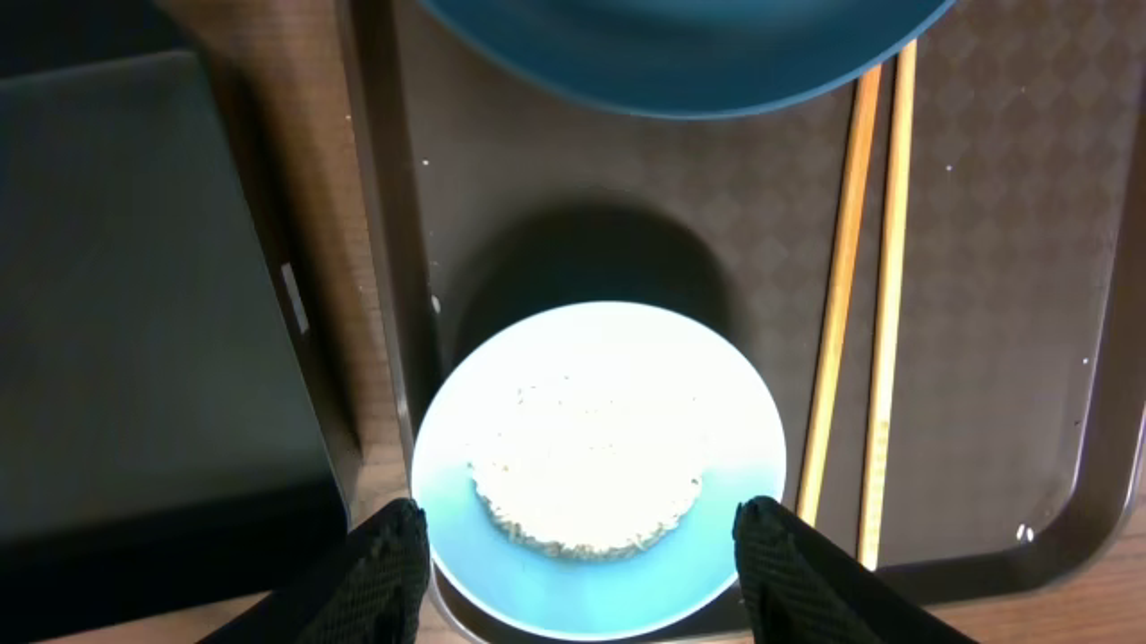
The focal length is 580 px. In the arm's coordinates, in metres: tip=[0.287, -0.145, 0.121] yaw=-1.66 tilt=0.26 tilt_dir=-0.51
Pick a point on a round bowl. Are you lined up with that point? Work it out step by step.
Round bowl: at (595, 349)
Spot straight below the gripper: (540, 349)
Error right in the image ≈ 0.020 m
Error up in the image ≈ -0.002 m
Image right, in the arm's axes = (cos(yaw), sin(yaw)) = (cos(-1.66), sin(-1.66)) = (-0.089, -0.996)
Image up, in the arm's axes = (-sin(yaw), cos(yaw)) = (0.996, -0.089)
Move = error right × image right + error up × image up = 0.020 × (-0.089, -0.996) + (-0.002) × (0.996, -0.089) = (-0.004, -0.020) m
Goal = tip + move = (0.287, -0.145) + (-0.004, -0.020) = (0.283, -0.165) m
Distance to move = √((-0.004)² + (-0.020)²) = 0.02040 m
Lined up (within 0.02 m)? 0.02040 ≥ 0.02, so no
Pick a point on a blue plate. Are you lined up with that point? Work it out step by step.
Blue plate: at (677, 59)
Spot straight below the gripper: (540, 349)
Error right in the image ≈ 0.045 m
Error up in the image ≈ 0.095 m
Image right, in the arm's axes = (cos(yaw), sin(yaw)) = (cos(-1.66), sin(-1.66)) = (-0.089, -0.996)
Image up, in the arm's axes = (-sin(yaw), cos(yaw)) = (0.996, -0.089)
Move = error right × image right + error up × image up = 0.045 × (-0.089, -0.996) + 0.095 × (0.996, -0.089) = (0.091, -0.053) m
Goal = tip + move = (0.287, -0.145) + (0.091, -0.053) = (0.378, -0.198) m
Distance to move = √(0.091² + (-0.053)²) = 0.105 m
Lined up (within 0.02 m)? 0.105 ≥ 0.02, so no
